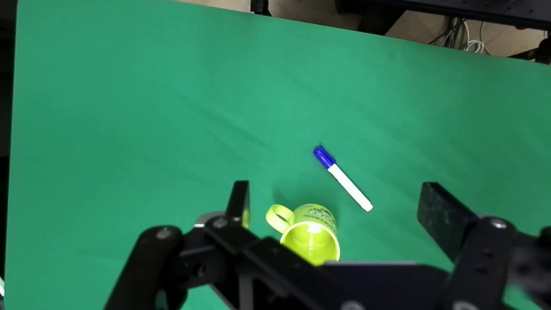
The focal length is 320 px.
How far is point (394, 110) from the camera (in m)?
0.490
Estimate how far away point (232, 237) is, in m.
0.108
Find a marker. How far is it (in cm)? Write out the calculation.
Location: (322, 155)
Endpoints: (316, 148), (370, 209)
Size in pixels = √((370 − 316)² + (209 − 148)²) = 81 px
Real size ≈ 13.3 cm
Depth = focal length × real size / size in pixels = 320 × 13.3 / 81 = 52.5 cm
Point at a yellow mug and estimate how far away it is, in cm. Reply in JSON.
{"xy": [301, 240], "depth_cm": 53.5}
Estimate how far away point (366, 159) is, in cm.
50.8
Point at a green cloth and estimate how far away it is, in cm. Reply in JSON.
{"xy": [182, 98], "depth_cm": 54.0}
